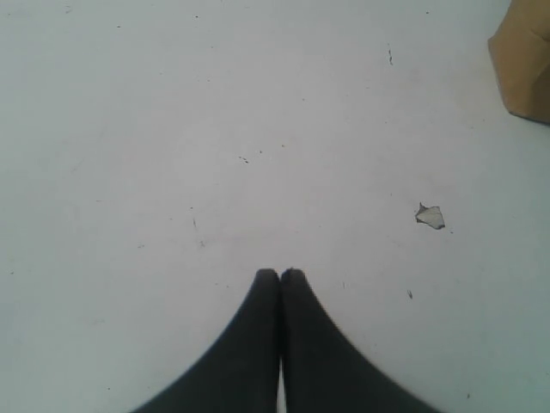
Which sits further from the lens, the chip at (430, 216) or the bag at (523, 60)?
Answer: bag
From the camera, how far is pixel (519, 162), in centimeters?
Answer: 35
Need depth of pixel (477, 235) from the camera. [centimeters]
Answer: 29
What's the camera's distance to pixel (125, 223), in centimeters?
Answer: 26
